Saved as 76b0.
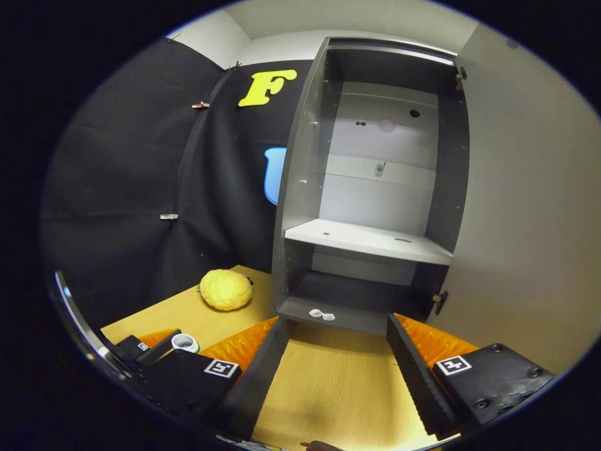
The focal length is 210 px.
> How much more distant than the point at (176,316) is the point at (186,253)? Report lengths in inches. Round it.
19 inches
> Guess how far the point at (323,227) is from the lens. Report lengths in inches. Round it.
19 inches
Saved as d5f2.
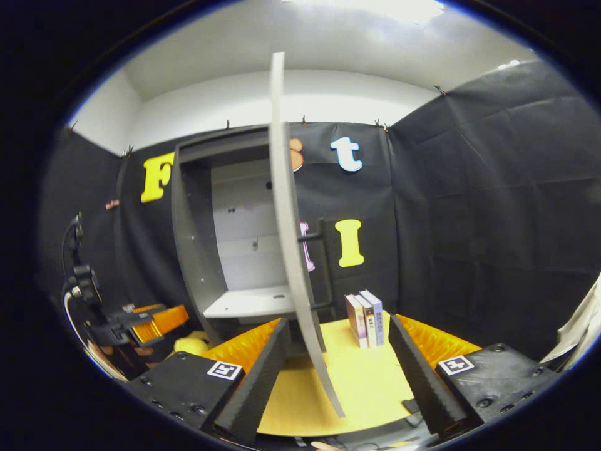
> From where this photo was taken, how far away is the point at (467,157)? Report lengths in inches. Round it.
23 inches
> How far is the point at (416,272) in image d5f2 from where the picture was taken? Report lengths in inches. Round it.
40 inches
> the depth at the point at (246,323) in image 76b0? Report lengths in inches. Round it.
19 inches
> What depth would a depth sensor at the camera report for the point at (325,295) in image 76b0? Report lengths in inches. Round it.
19 inches
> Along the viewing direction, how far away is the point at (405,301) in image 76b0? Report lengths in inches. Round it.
18 inches
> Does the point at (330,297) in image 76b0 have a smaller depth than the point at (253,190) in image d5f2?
yes
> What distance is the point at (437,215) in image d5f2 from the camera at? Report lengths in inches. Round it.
33 inches
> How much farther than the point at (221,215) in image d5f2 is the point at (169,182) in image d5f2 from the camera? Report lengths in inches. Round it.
6 inches
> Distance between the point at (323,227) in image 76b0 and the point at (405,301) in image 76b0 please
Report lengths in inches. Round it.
13 inches
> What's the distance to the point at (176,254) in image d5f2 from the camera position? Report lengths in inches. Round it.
36 inches
